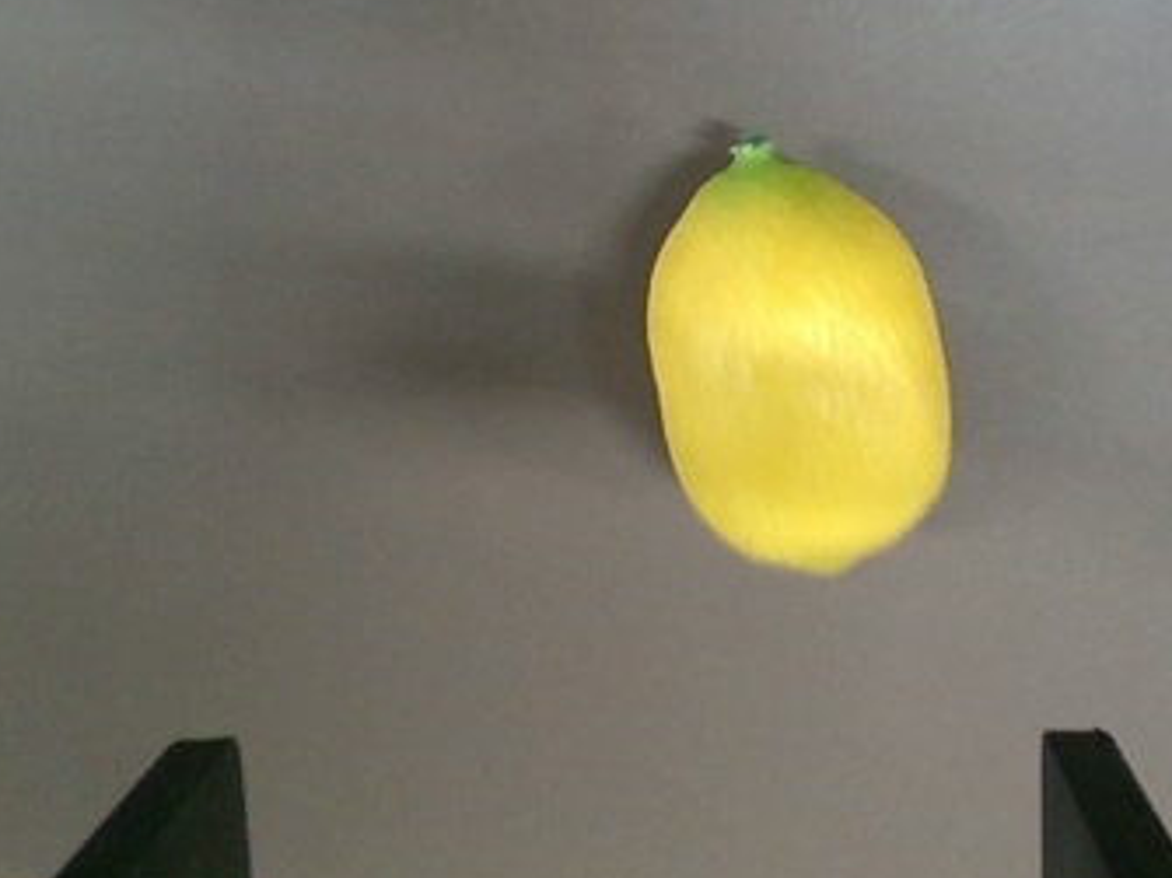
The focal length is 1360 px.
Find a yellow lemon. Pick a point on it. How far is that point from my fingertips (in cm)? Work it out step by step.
Where the fingertips would meet: at (647, 750), depth: about 16.4 cm
Yellow lemon: at (792, 320), depth: about 26.1 cm
Ahead = object depth - fingertip depth = 26.1 - 16.4 = 9.7 cm
Right of the fingertips: about 2.2 cm
Down from the fingertips: about -4.8 cm
Distance = sqrt(ahead^2 + right^2 + down^2) = sqrt(9.7^2 + 2.2^2 + (-4.8)^2) = 11.0 cm
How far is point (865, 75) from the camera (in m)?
0.300
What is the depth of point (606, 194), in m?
0.310
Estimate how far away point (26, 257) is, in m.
0.319
